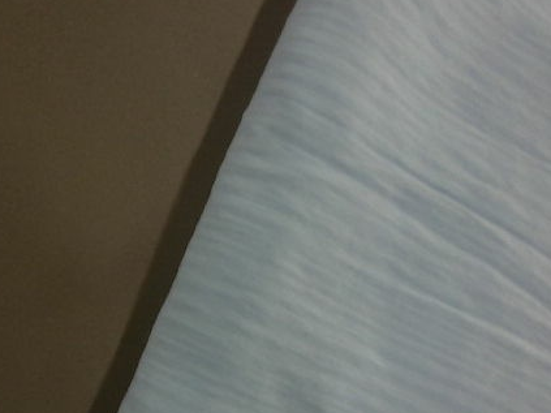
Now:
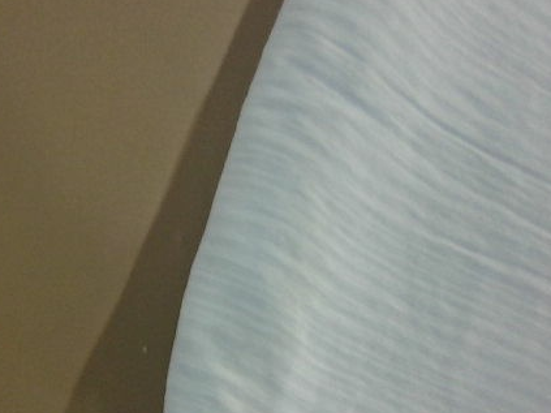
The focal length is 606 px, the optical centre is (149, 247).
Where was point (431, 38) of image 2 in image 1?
[413, 104]
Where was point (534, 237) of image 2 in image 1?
[522, 297]
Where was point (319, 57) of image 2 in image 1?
[303, 123]
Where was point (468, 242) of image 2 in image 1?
[454, 302]
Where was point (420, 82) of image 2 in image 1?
[402, 146]
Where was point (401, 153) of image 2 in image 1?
[385, 214]
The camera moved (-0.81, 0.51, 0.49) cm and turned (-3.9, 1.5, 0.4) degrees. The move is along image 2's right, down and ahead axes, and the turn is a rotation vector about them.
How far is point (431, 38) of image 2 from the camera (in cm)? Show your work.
Match in image 1: (413, 104)
Lens distortion: small
Corrected for the turn = (413, 104) rotated by (3.9, -1.5, -0.4) degrees = (398, 60)
Shift in x = 398 − 431 = -33 px
Pixels from centre = 398 − 149 = 249 px
Depth = (focal length × move right − pixels from centre × move ahead) / shift = (606 × (-0.81) − 249 × 0.49) / (-33) = (-490.86 − 122.01) / (-33) = -612.87 / (-33) = 18.6 cm
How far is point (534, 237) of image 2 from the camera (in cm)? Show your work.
Match in image 1: (522, 297)
Lens distortion: small
Corrected for the turn = (522, 297) rotated by (3.9, -1.5, -0.4) degrees = (500, 253)
Shift in x = 500 − 534 = -34 px
Pixels from centre = 500 − 149 = 351 px
Depth = (focal length × move right − pixels from centre × move ahead) / shift = (606 × (-0.81) − 351 × 0.49) / (-34) = (-490.86 − 171.99) / (-34) = -662.85 / (-34) = 19.5 cm
